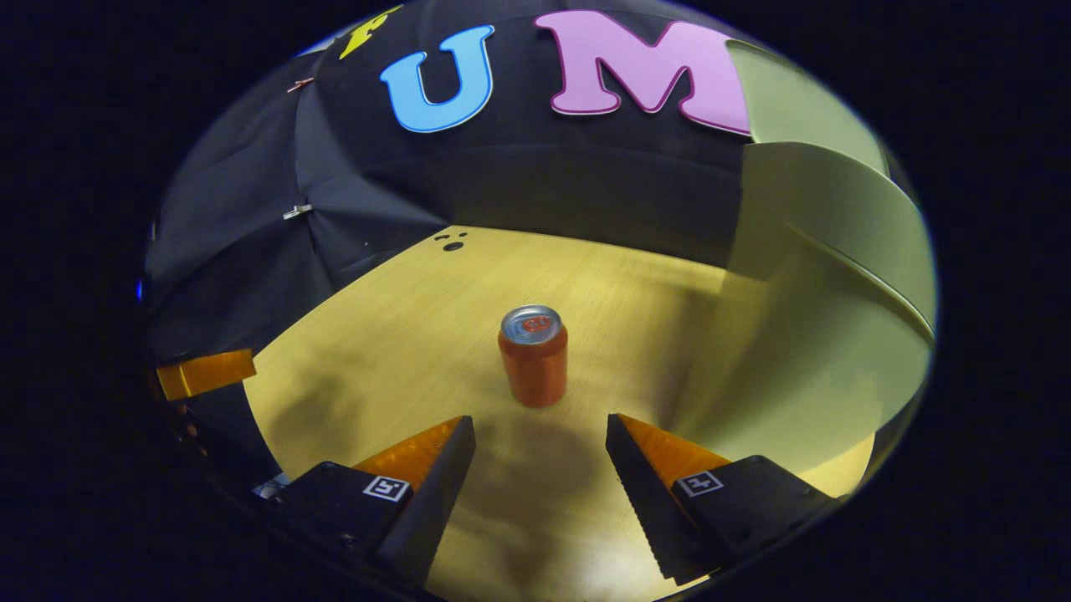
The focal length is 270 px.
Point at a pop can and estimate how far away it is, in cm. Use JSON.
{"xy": [533, 335], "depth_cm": 22.0}
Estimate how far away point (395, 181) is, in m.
0.63
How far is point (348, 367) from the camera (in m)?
0.33
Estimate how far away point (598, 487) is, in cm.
19.0
